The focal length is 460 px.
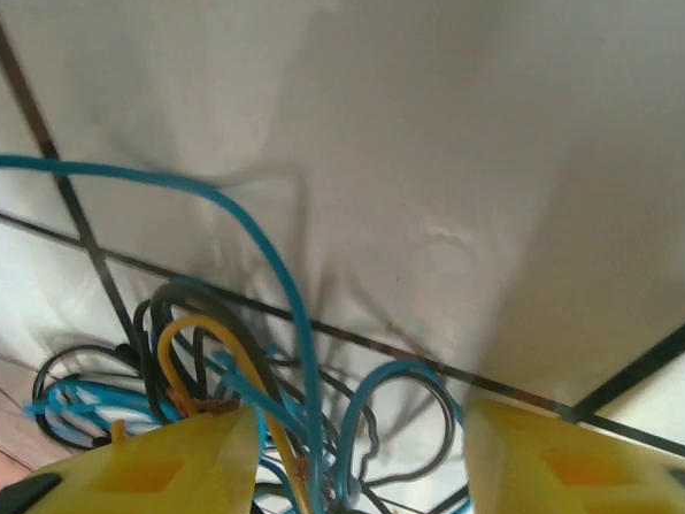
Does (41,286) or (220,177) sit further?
(41,286)

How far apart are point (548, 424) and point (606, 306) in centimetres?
2.6

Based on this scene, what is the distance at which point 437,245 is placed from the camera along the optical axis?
0.206 feet

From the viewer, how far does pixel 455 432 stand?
103 millimetres

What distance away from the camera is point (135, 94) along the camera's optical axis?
6.0 cm

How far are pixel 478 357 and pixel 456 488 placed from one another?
7.2cm

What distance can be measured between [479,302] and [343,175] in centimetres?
2.9

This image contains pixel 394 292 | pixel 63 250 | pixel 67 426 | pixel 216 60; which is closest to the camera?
pixel 216 60

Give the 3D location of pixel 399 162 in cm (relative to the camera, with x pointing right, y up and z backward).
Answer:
(0.7, 1.1, -5.5)

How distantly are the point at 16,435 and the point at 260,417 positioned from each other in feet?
1.003

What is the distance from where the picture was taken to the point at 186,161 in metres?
0.066

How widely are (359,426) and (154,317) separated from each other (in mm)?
55

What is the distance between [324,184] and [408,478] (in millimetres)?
110

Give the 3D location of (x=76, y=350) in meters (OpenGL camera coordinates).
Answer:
(-0.084, -0.029, -0.143)

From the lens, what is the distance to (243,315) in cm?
9.4

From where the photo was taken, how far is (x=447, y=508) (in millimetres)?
147

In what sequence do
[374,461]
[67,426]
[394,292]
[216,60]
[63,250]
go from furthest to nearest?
[67,426] > [374,461] > [63,250] > [394,292] > [216,60]

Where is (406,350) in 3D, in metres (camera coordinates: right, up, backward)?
(0.012, -0.017, -0.085)

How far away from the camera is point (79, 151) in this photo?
0.072m

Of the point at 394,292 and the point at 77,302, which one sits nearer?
the point at 394,292

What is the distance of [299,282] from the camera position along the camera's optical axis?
7.9 centimetres

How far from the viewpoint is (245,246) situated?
0.077 m

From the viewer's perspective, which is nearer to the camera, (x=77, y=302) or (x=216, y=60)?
(x=216, y=60)
